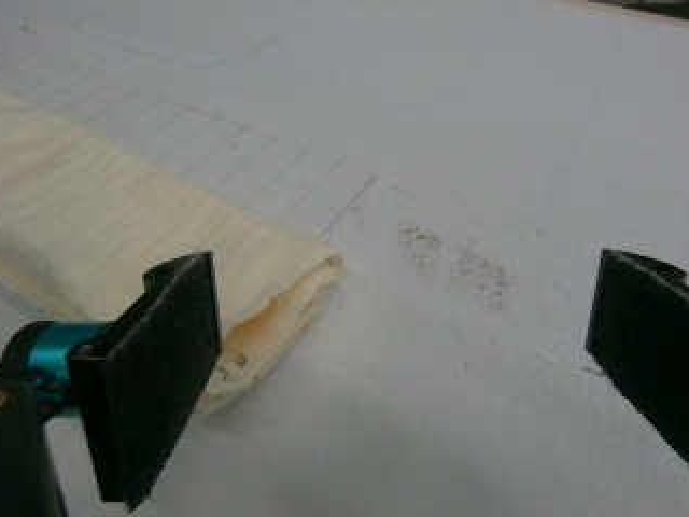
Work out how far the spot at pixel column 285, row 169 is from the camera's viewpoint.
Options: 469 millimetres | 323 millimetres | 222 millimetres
222 millimetres
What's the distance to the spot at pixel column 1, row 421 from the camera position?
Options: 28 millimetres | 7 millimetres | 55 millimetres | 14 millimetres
55 millimetres
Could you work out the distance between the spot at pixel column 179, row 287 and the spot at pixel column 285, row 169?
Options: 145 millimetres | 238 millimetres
145 millimetres
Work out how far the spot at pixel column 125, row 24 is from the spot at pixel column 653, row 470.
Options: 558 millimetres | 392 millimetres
392 millimetres
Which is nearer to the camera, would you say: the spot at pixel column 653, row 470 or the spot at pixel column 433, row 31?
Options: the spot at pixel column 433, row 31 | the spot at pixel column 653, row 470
the spot at pixel column 653, row 470
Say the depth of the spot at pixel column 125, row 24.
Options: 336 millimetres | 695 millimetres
336 millimetres
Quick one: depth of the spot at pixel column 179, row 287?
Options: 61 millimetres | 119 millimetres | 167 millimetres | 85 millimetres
85 millimetres
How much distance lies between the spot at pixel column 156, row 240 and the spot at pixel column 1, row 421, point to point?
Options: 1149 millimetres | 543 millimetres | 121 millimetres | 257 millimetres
121 millimetres
